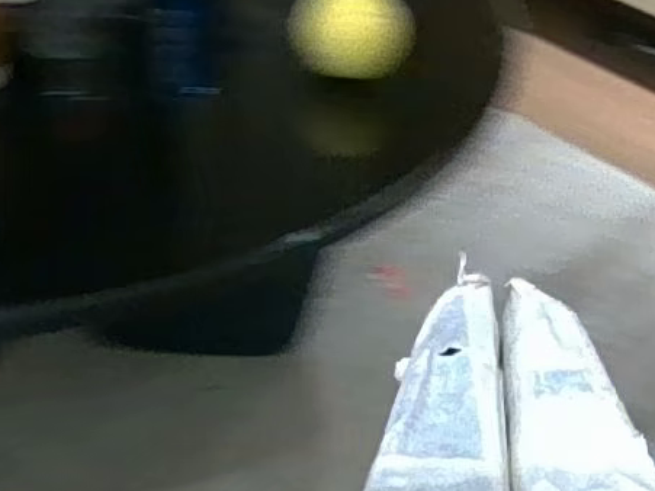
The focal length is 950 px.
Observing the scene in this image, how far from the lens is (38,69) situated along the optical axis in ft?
2.17

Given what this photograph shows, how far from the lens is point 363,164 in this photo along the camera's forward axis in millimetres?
603

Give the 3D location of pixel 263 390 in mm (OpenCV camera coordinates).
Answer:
(-69, 160, 1028)

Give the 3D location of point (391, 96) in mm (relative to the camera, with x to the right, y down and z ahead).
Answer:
(47, -104, 684)

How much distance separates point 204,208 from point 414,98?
0.21 m

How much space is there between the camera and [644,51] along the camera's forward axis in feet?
6.16

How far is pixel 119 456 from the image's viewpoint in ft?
3.08

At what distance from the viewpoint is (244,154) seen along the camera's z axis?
1.967 ft

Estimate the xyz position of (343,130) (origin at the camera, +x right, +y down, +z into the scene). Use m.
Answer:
(0.012, -0.075, 0.639)

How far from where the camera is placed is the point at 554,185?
4.699 ft

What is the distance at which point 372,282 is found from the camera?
3.925 feet

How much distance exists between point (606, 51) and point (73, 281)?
1.57 meters

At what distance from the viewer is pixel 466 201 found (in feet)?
4.49

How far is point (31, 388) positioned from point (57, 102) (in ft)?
1.51

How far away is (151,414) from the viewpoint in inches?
38.70
